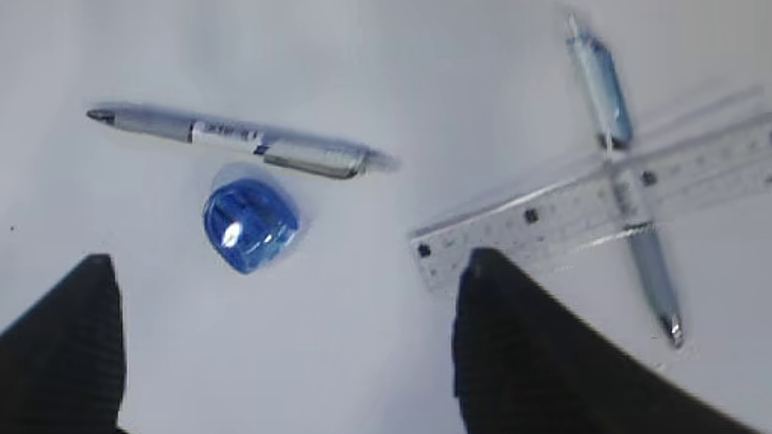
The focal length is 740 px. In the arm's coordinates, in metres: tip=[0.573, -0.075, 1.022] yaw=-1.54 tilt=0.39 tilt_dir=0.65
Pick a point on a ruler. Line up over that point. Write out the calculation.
Ruler: pixel (722, 167)
Where the gripper would land: (389, 119)
Offset right in the image ≈ 0.139 m
Offset up in the image ≈ -0.016 m
Image right, in the arm's axes = (cos(yaw), sin(yaw)) = (cos(-1.54), sin(-1.54)) = (0.031, -1.000)
Image up, in the arm's axes = (-sin(yaw), cos(yaw)) = (1.000, 0.031)
Move = offset right · image right + offset up · image up = 0.139 · (0.031, -1.000) + (-0.016) · (1.000, 0.031) = (-0.012, -0.139) m
Goal = tip + move = (0.573, -0.075) + (-0.012, -0.139) = (0.561, -0.214) m
Length of the move = √((-0.012)² + (-0.139)²) = 0.140 m
Lined up already (within 0.02 m)? 0.140 ≥ 0.02, so no
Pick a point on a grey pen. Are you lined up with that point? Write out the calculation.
Grey pen: pixel (592, 58)
Where the gripper would land: (389, 119)
Offset right in the image ≈ 0.086 m
Offset up in the image ≈ 0.029 m
Image right, in the arm's axes = (cos(yaw), sin(yaw)) = (cos(-1.54), sin(-1.54)) = (0.031, -1.000)
Image up, in the arm's axes = (-sin(yaw), cos(yaw)) = (1.000, 0.031)
Move = offset right · image right + offset up · image up = 0.086 · (0.031, -1.000) + 0.029 · (1.000, 0.031) = (0.032, -0.085) m
Goal = tip + move = (0.573, -0.075) + (0.032, -0.085) = (0.605, -0.160) m
Length of the move = √(0.032² + (-0.085)²) = 0.091 m
Lined up (within 0.02 m)? 0.091 ≥ 0.02, so no
